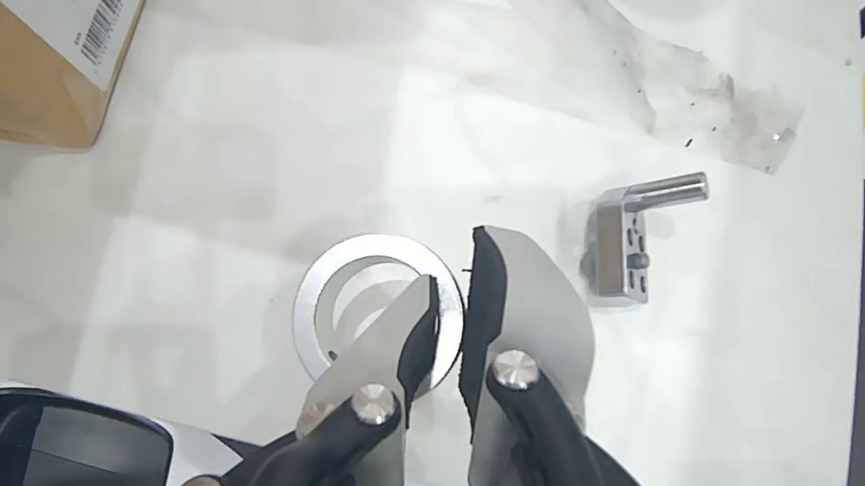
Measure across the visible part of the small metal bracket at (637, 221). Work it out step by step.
True span ~ 4.6 cm
Endpoints: (594, 296), (662, 180)
Apparent span = sqrt((662 - 594)**2 + (296 - 180)**2) = 134 px
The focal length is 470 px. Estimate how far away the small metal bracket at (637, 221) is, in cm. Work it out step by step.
Depth = focal length * true span / apparent span = 470 * 4.6 / 134 = 16.1 cm
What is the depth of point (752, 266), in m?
0.177
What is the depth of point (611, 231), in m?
0.161
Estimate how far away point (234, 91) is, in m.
0.193
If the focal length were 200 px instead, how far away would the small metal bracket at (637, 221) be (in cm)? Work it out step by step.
Depth = focal length * true span / apparent span = 200 * 4.6 / 134 = 6.9 cm
